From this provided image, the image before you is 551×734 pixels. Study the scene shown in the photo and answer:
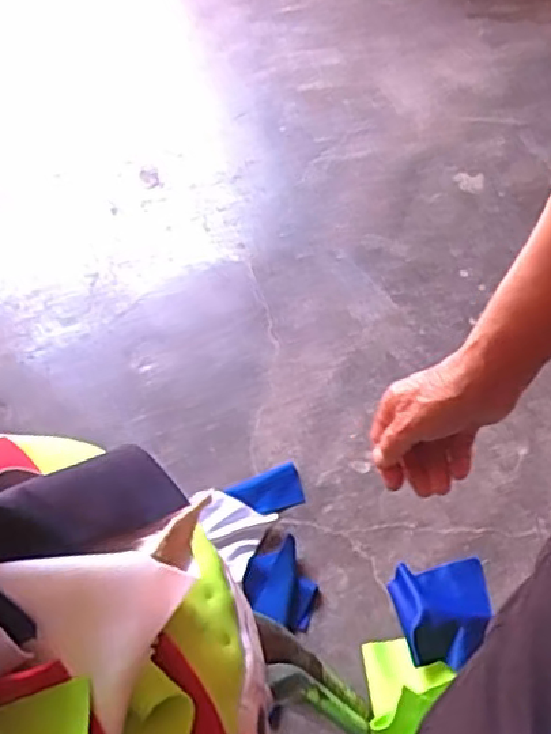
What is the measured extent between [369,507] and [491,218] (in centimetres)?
46.5

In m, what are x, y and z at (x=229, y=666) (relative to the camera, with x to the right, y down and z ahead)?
(-0.019, 0.129, 0.337)

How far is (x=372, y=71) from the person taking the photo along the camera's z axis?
131.6cm

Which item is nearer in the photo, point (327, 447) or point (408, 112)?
point (327, 447)

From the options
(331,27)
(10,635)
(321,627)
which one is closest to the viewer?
(10,635)

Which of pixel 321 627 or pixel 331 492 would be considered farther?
pixel 331 492

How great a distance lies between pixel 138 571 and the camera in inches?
11.60

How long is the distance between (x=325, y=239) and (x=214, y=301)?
179 millimetres

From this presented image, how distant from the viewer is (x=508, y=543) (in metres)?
0.791

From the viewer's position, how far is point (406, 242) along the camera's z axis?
106.0cm

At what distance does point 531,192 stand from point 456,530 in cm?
52.1

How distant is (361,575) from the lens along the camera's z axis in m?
0.792

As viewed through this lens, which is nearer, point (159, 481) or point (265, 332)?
point (159, 481)

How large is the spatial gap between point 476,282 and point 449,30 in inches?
24.02

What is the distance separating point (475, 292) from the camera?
0.982m

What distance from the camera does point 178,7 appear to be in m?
1.576

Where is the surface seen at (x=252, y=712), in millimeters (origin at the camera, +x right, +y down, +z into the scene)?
(-9, 146, 330)

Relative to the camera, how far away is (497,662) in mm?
325

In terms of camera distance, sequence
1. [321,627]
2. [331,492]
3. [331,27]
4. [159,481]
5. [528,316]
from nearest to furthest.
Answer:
[159,481]
[528,316]
[321,627]
[331,492]
[331,27]

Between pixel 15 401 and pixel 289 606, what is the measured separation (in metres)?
0.428

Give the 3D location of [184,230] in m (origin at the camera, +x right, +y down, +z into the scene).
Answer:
(-0.127, -0.194, 1.129)

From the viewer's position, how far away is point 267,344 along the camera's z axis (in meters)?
0.984

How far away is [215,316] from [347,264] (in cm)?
18.9
